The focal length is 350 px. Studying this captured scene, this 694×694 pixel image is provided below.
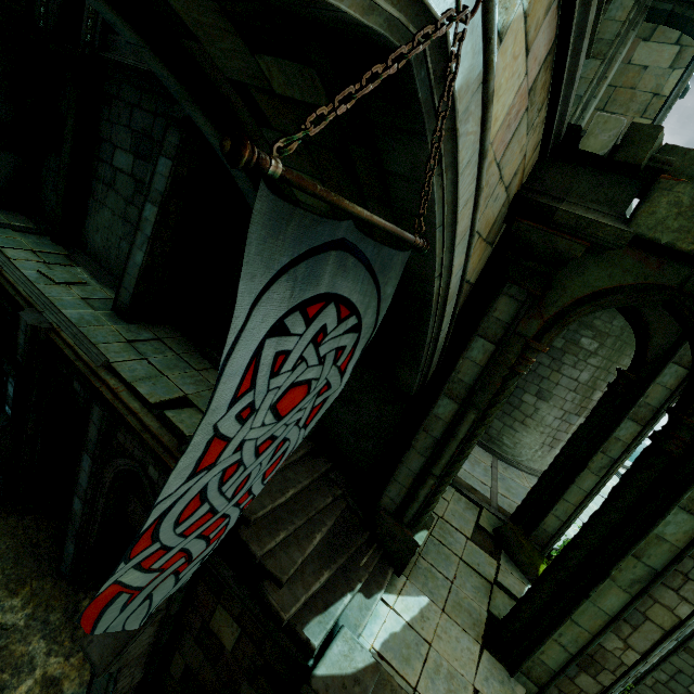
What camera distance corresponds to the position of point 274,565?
17.7ft

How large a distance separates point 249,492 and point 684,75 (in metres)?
15.7

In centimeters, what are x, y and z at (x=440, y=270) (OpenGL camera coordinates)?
(112, 91, -412)

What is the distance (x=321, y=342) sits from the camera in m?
2.40

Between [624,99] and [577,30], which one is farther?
[624,99]

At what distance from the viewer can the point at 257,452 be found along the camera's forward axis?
8.80ft

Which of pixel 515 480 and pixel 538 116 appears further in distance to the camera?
pixel 515 480

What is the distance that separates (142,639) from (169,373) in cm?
499

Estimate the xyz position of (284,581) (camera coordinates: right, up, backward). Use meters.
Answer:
(-0.95, -3.56, -5.27)

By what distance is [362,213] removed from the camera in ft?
6.77

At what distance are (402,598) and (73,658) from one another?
7329 millimetres

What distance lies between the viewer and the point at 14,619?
7.47 metres

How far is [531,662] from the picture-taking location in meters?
5.84

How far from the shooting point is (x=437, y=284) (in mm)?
4355

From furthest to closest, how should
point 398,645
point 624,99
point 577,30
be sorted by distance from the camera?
1. point 624,99
2. point 398,645
3. point 577,30

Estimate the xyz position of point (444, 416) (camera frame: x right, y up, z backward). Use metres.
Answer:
(1.73, -1.25, -6.20)

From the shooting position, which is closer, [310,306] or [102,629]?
[310,306]

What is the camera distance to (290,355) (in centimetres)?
219

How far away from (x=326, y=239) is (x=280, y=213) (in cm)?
39

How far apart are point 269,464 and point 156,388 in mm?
5303

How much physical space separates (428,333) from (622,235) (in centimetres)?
282

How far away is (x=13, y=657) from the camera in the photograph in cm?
711

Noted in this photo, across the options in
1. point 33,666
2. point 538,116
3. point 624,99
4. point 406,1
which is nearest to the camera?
point 406,1
